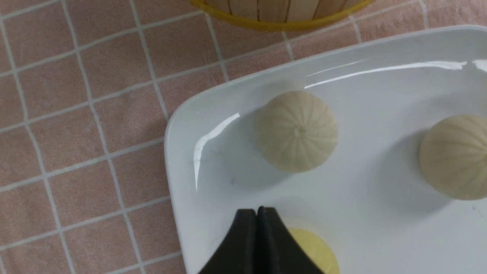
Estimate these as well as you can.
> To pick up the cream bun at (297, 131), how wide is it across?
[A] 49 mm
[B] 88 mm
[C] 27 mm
A
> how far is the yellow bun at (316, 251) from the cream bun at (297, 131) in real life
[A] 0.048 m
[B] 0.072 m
B
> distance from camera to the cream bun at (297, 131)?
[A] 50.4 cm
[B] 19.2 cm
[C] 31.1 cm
B
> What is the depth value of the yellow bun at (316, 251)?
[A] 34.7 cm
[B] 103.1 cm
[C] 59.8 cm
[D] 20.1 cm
D
